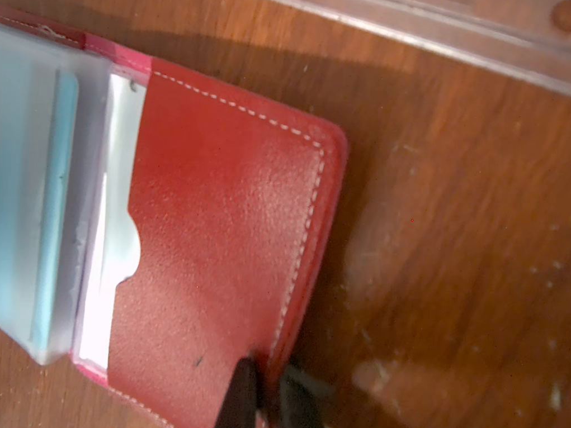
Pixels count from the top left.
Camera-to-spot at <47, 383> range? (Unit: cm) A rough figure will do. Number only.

16

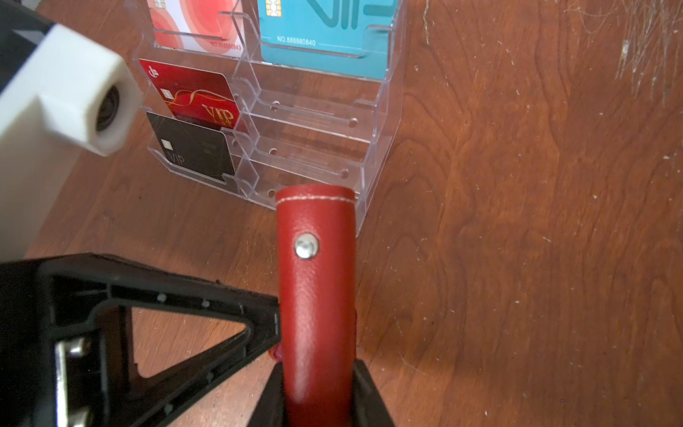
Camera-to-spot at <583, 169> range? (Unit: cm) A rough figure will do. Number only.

20

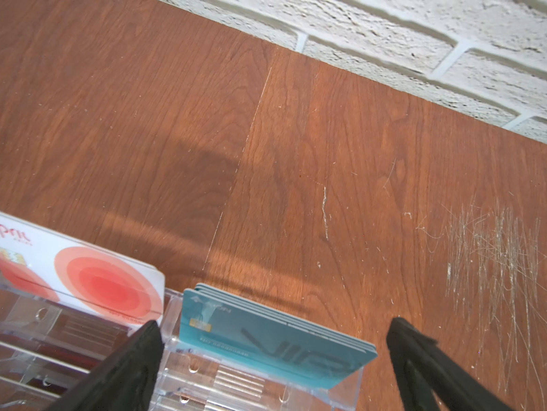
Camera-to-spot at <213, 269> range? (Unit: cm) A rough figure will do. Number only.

21

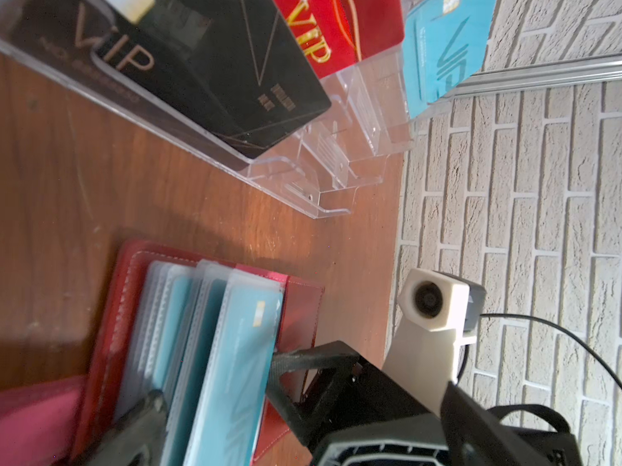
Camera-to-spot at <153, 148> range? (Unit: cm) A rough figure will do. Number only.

10

